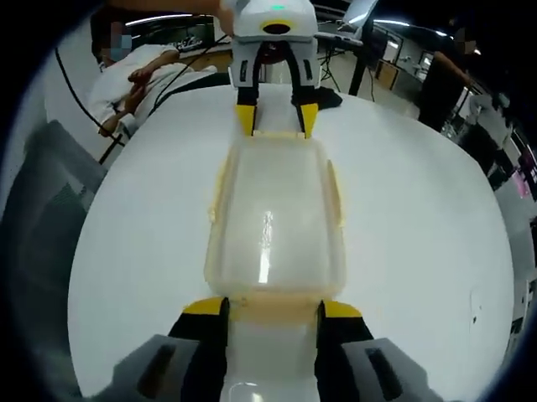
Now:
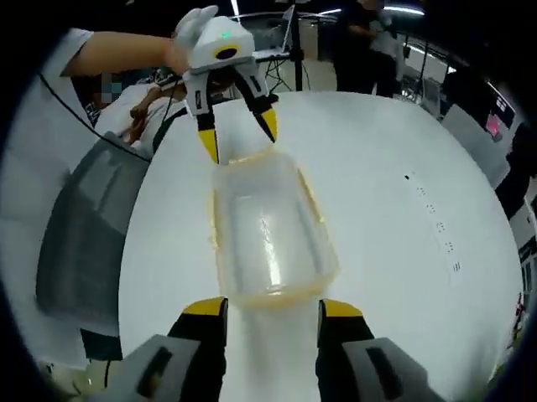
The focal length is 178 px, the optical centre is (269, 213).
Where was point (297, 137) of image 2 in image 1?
[383, 218]
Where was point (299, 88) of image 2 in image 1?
[352, 92]
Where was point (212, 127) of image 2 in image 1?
moved
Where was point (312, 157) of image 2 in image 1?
[402, 285]
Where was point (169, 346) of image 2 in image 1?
on the gripper
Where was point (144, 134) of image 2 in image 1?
[141, 106]
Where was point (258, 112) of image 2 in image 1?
moved
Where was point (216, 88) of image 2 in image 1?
moved
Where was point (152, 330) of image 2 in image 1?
out of view
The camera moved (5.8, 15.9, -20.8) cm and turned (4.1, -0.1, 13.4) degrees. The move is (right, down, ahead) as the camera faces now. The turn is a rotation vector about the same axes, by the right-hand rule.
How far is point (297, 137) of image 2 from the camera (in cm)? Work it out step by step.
In image 1: (383, 218)
Lens distortion: too large to triangulate
Estimated depth ≈ 36.9 cm
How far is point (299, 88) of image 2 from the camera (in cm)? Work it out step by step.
In image 1: (352, 92)
Lens distortion: too large to triangulate
Estimated depth ≈ 74.8 cm
